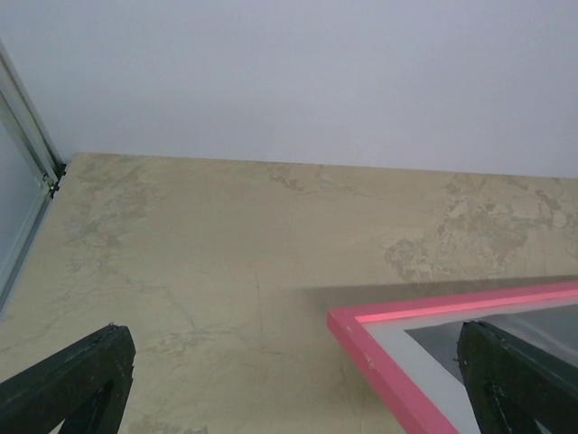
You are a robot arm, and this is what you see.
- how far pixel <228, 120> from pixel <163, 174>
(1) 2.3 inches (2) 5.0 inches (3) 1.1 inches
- 2
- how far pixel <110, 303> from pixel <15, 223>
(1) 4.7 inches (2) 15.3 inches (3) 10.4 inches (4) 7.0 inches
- 4
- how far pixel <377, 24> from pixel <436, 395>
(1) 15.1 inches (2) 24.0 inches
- 1
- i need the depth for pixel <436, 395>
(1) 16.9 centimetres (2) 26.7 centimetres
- 2
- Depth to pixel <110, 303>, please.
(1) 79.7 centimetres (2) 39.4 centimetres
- 2
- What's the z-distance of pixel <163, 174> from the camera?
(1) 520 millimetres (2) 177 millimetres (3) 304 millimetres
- 1
